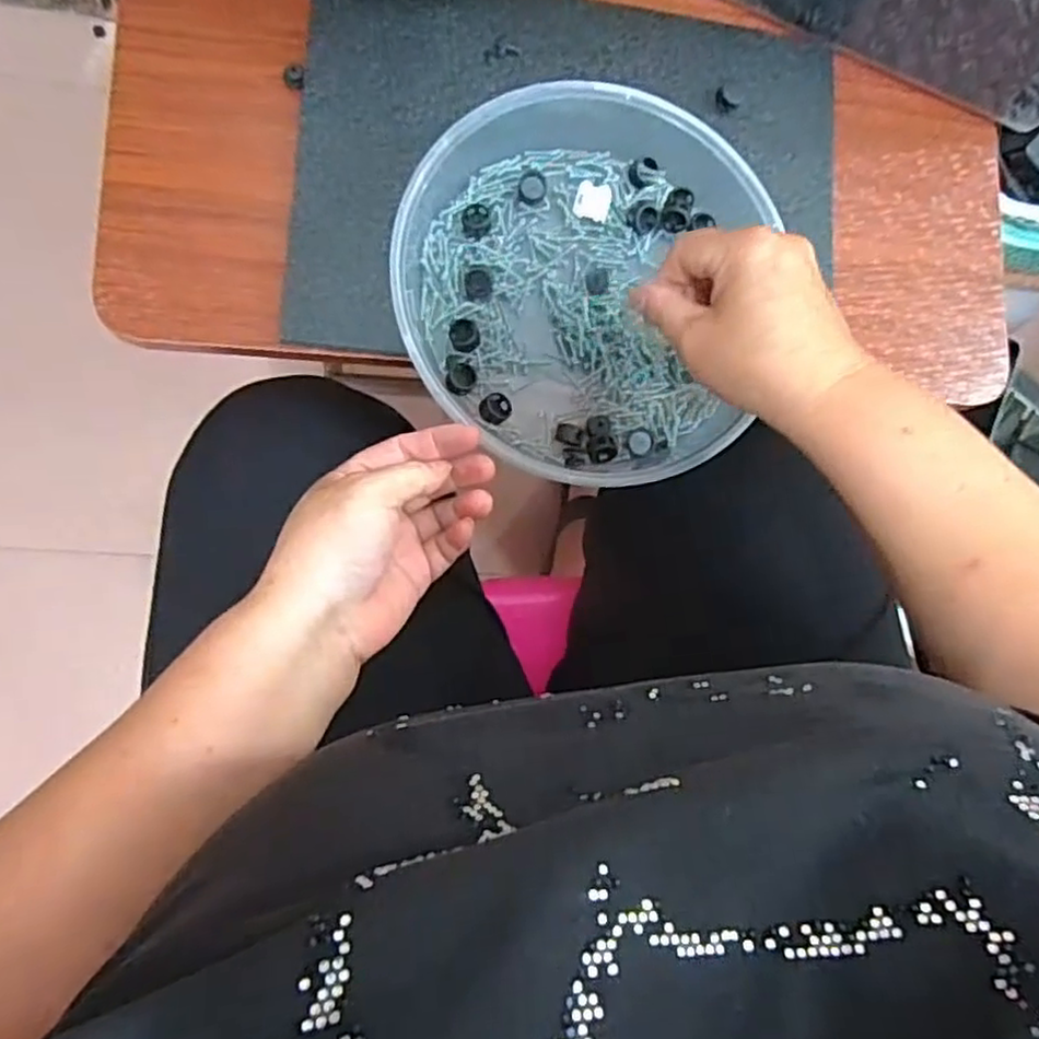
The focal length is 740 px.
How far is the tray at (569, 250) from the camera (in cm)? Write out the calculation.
Edges: (585, 80), (585, 487)
Real span ~ 23.6 cm
Span in pixels = 487 - 80 = 407 px
Distance = focal length * real span / span in pixels = 740 * 23.6 / 407 = 42.9 cm
